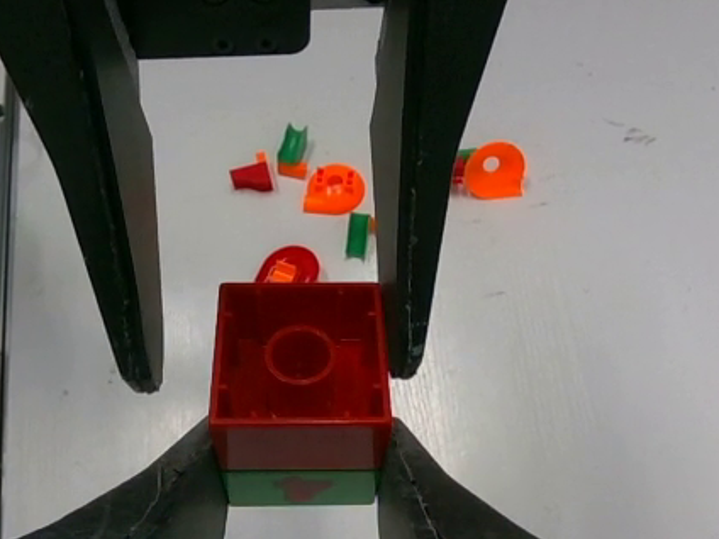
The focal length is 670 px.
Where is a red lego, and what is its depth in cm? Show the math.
Pixel: (300, 370)
Edges: (300, 283), (300, 468)
Size in the image = 468 - 283 = 185 px
Real size ≈ 3.5 cm
Depth = focal length × real size / size in the image = 670 × 3.5 / 185 = 12.7 cm
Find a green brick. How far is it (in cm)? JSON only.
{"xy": [248, 487], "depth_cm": 13.4}
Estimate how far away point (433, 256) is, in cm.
11.7
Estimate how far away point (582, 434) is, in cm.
47.2
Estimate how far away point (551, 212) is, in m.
0.53
